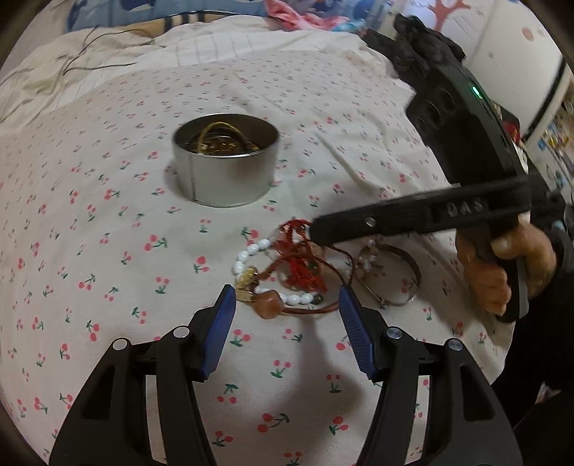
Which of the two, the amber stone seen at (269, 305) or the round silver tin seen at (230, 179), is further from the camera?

the round silver tin

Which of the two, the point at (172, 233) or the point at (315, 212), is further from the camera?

the point at (315, 212)

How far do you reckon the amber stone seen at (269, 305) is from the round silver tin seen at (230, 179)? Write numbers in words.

ten centimetres

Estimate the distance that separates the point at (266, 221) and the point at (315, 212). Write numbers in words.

five centimetres

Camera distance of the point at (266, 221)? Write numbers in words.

nineteen centimetres

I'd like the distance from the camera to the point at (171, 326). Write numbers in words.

thirteen centimetres

